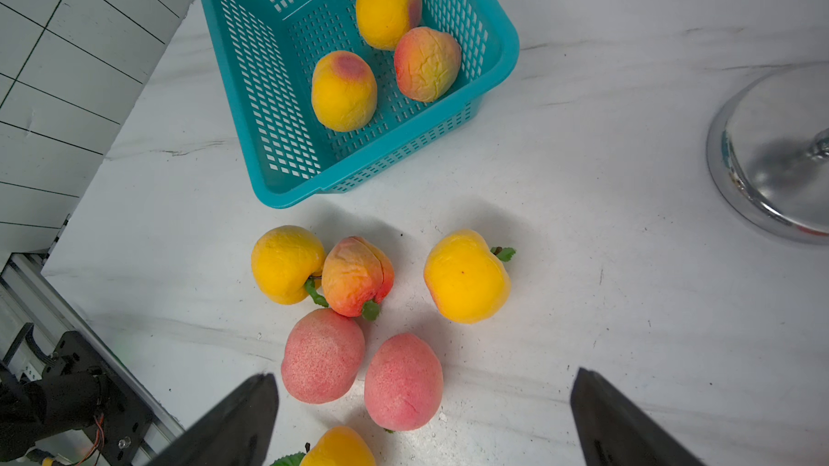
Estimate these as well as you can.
**Question:** Is the pink-orange peach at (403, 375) to the right of the tool center point of the end effector?
1: No
2: Yes
**Answer:** 1

**Question:** Quick check: if the gripper pushes 200 mm straight ahead, do the fingertips go beyond the pink-orange peach?
1: No
2: Yes
**Answer:** 2

